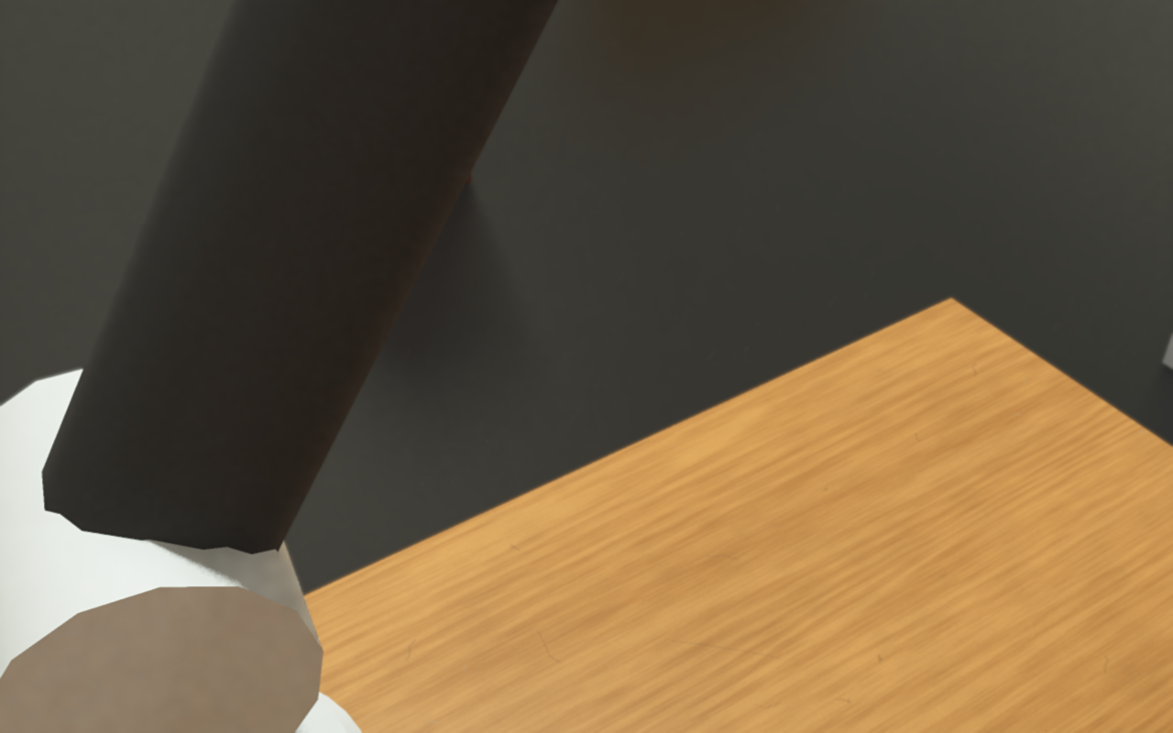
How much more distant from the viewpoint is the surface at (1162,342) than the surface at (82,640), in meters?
1.698
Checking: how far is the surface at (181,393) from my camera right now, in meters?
0.228
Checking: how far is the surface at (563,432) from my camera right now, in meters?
1.789
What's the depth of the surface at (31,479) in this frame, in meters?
0.255
